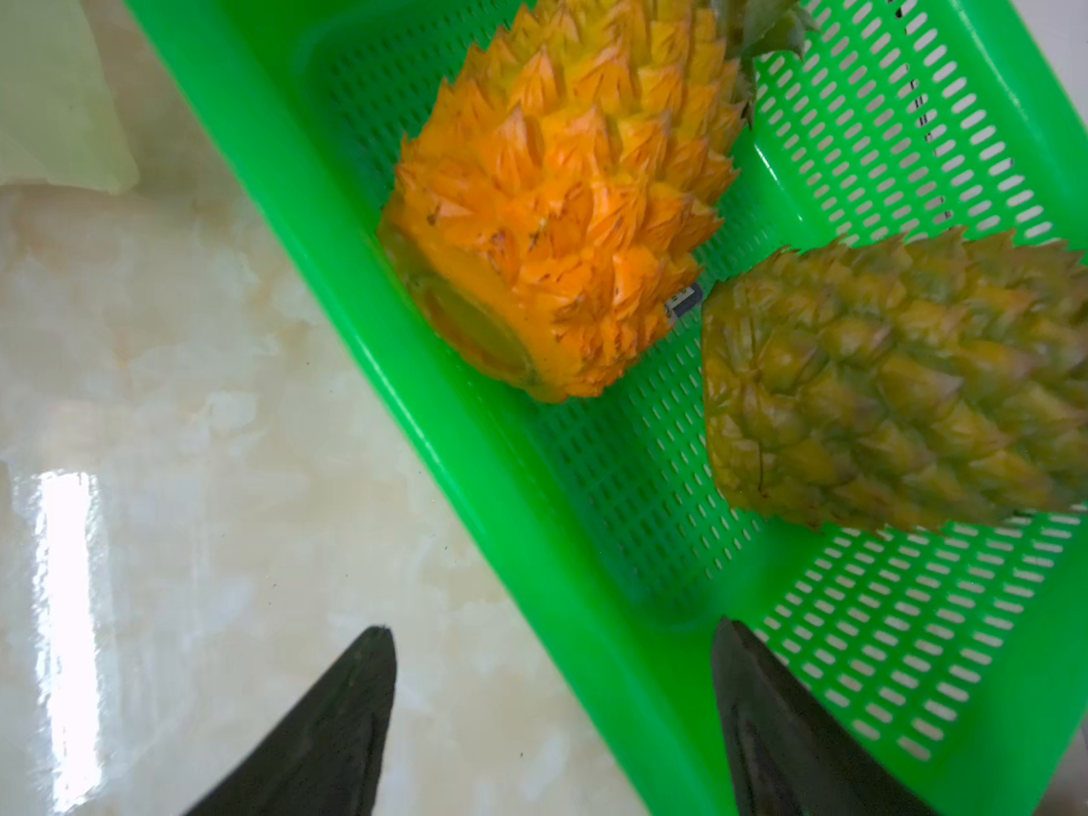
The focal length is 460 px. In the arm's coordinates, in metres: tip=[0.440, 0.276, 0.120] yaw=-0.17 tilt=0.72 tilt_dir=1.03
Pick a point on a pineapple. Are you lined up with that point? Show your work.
Pineapple: pixel (566, 171)
Spot straight below the gripper: (538, 633)
Offset right in the picture ≈ 0.004 m
Offset up in the picture ≈ 0.109 m
Picture right, in the arm's axes = (cos(yaw), sin(yaw)) = (cos(-0.17), sin(-0.17)) = (0.986, -0.169)
Picture up, in the arm's axes = (-sin(yaw), cos(yaw)) = (0.169, 0.986)
Move = offset right · picture right + offset up · picture up = 0.004 · (0.986, -0.169) + 0.109 · (0.169, 0.986) = (0.022, 0.107) m
Goal = tip + move = (0.440, 0.276) + (0.022, 0.107) = (0.462, 0.383) m
Distance to move = √(0.022² + 0.107²) = 0.109 m
Lined up (within 0.02 m)? 0.109 ≥ 0.02, so no
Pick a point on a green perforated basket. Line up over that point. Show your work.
Green perforated basket: pixel (951, 641)
Spot straight below the gripper: (538, 633)
Offset right in the picture ≈ 0.154 m
Offset up in the picture ≈ -0.017 m
Picture right, in the arm's axes = (cos(yaw), sin(yaw)) = (cos(-0.17), sin(-0.17)) = (0.986, -0.169)
Picture up, in the arm's axes = (-sin(yaw), cos(yaw)) = (0.169, 0.986)
Move = offset right · picture right + offset up · picture up = 0.154 · (0.986, -0.169) + (-0.017) · (0.169, 0.986) = (0.149, -0.043) m
Goal = tip + move = (0.440, 0.276) + (0.149, -0.043) = (0.589, 0.233) m
Distance to move = √(0.149² + (-0.043)²) = 0.155 m
Lined up before moving (within 0.02 m)? 0.155 ≥ 0.02, so no
